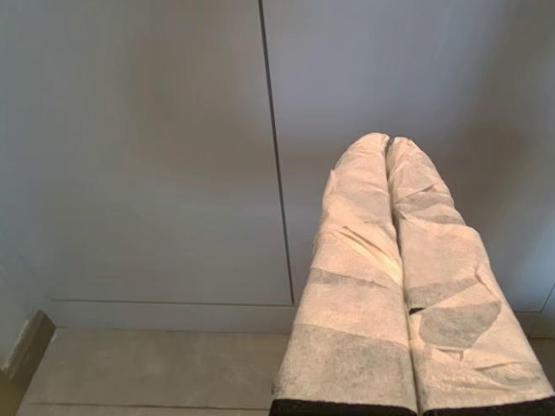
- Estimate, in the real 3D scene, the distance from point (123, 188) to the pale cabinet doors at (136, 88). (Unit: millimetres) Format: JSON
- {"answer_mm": 190}
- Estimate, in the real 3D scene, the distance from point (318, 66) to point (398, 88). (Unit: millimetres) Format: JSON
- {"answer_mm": 100}
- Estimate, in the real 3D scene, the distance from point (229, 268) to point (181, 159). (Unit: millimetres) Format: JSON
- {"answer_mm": 262}
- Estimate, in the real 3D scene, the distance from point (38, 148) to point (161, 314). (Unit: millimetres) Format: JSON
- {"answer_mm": 443}
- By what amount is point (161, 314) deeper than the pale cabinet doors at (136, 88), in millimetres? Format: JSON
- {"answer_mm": 417}
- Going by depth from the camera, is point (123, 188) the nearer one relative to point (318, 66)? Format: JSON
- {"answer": false}
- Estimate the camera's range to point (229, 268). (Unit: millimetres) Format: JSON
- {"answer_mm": 953}
